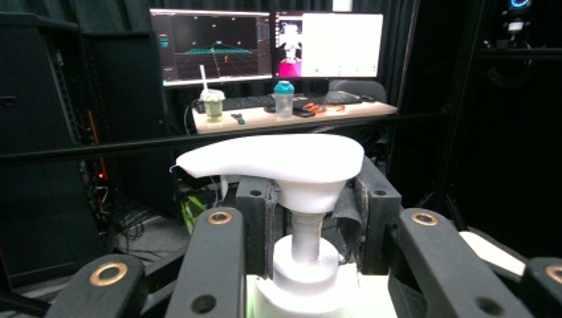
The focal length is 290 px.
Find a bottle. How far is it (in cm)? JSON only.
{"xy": [284, 89], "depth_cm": 126.0}
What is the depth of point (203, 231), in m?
0.07
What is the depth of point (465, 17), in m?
1.22
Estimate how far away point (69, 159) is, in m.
0.92
